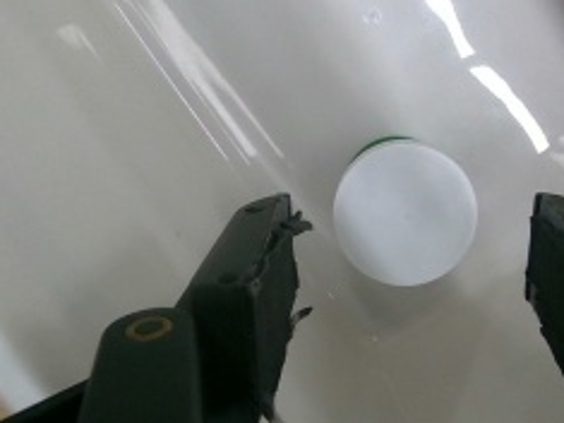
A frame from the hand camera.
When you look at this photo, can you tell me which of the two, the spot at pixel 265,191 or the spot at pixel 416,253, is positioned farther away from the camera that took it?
spot at pixel 265,191
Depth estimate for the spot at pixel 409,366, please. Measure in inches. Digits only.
7.5
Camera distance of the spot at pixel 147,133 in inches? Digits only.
7.0
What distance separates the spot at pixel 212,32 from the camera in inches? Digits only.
7.7
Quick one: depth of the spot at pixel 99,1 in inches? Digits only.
7.9
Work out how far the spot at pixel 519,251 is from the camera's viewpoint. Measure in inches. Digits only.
7.5
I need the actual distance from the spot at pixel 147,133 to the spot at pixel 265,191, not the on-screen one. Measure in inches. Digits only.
1.9
